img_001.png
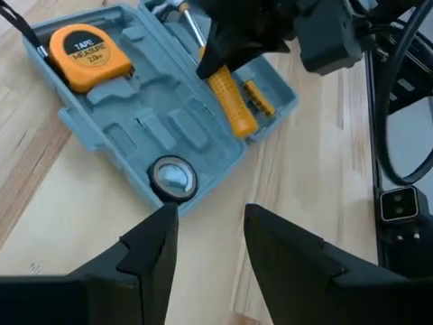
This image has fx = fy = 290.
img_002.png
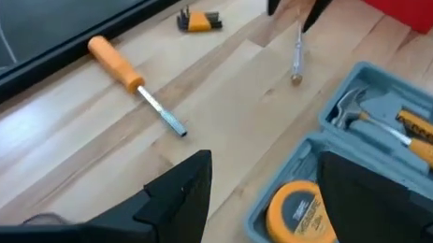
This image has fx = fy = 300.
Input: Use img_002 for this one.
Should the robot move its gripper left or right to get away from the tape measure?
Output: left
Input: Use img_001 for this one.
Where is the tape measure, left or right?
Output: left
